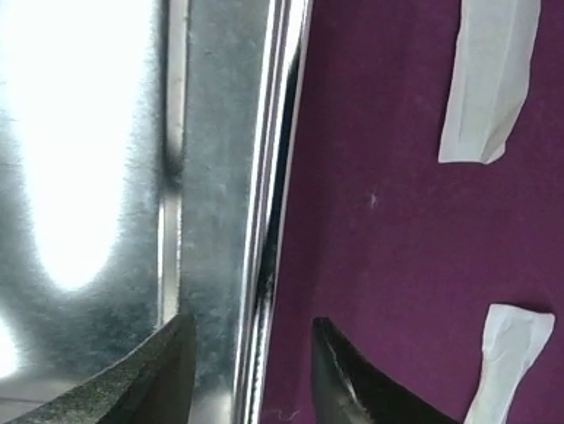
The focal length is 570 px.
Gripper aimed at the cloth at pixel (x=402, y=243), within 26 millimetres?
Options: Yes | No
No
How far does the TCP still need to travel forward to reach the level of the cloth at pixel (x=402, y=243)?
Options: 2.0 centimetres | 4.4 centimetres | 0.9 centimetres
4.4 centimetres
